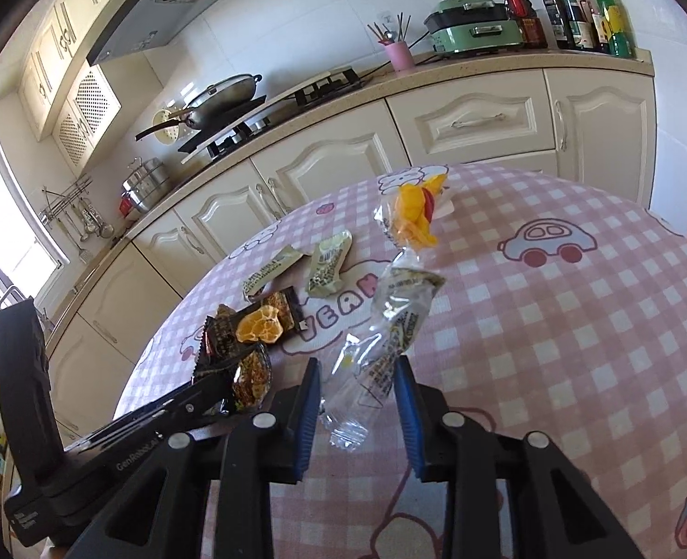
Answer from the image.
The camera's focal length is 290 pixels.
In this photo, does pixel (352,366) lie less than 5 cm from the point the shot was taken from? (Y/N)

N.

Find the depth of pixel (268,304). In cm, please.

~22.1 cm.

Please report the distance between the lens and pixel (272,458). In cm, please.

~6.5 cm.

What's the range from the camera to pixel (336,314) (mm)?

~192 mm.

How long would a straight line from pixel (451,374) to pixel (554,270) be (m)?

~0.089 m.

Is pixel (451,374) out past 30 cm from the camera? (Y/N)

N.

